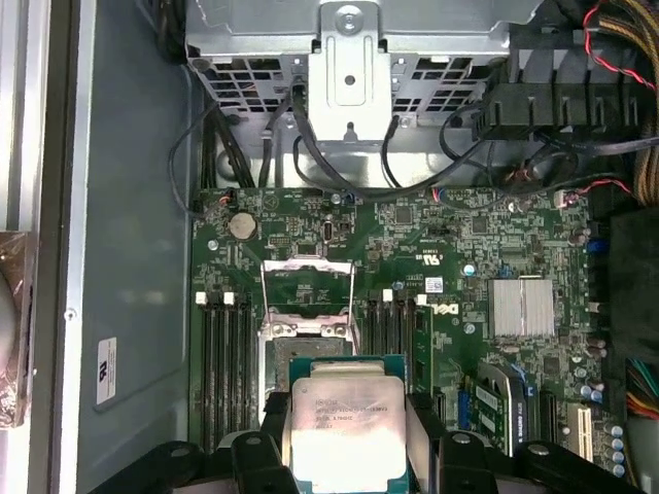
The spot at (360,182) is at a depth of 33 cm.
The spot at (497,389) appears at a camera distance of 25 cm.
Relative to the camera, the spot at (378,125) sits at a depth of 24 cm.
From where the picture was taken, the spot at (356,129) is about 24 cm away.
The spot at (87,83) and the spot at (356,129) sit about 13 cm from each other.
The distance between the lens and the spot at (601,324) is 30 cm.
